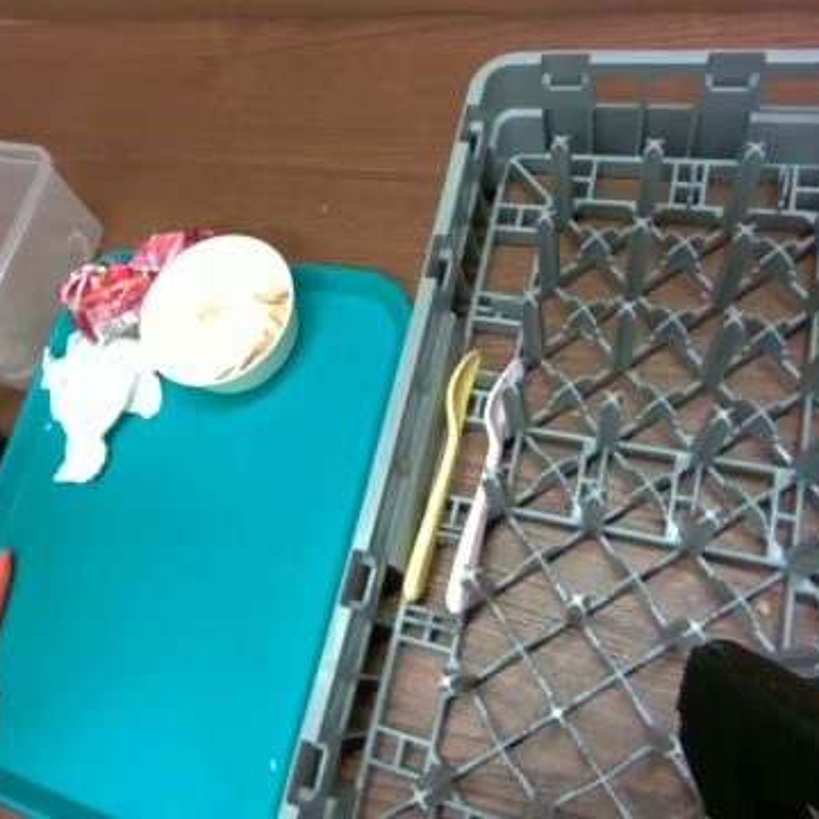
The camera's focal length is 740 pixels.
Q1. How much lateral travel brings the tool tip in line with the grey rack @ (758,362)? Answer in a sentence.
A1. The horizontal offset in the image from the tool tip to the grey rack is 25 centimetres to the right.

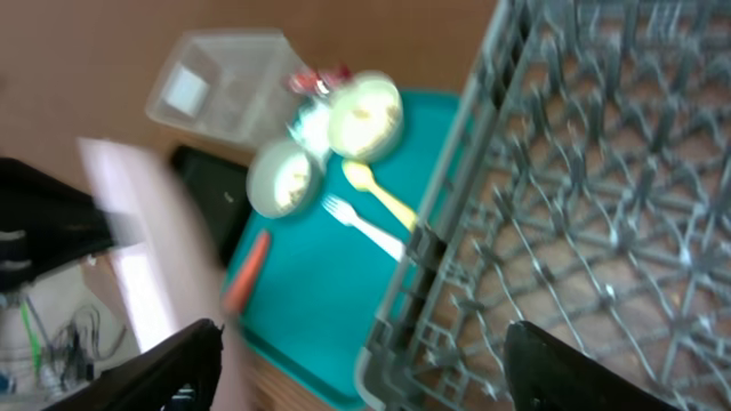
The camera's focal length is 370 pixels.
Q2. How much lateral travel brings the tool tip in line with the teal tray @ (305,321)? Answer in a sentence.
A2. The horizontal offset in the image from the tool tip to the teal tray is 8 centimetres to the left.

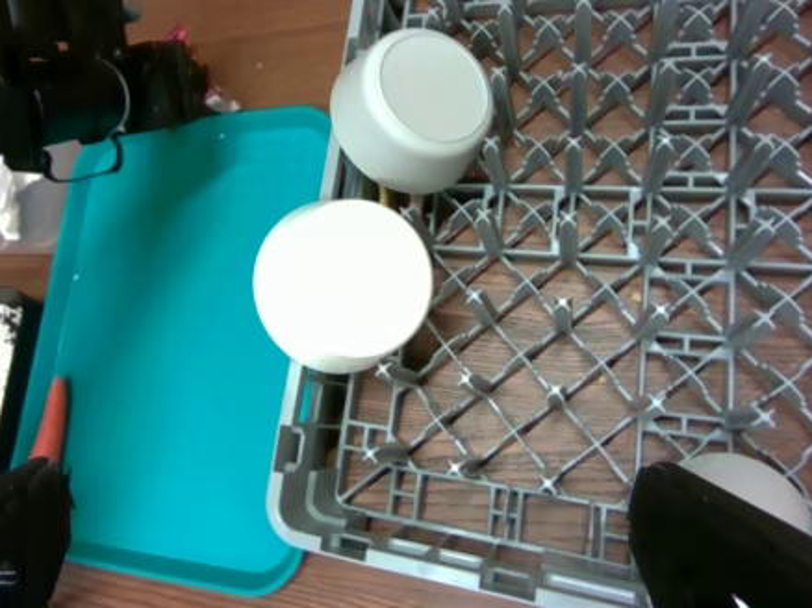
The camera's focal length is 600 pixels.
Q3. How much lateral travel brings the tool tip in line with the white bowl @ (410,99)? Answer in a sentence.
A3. The horizontal offset in the image from the tool tip to the white bowl @ (410,99) is 4 centimetres to the right.

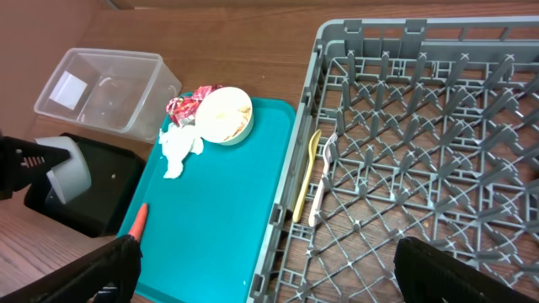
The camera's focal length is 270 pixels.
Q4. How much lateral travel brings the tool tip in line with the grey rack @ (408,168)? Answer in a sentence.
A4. The horizontal offset in the image from the tool tip to the grey rack is 22 centimetres to the right.

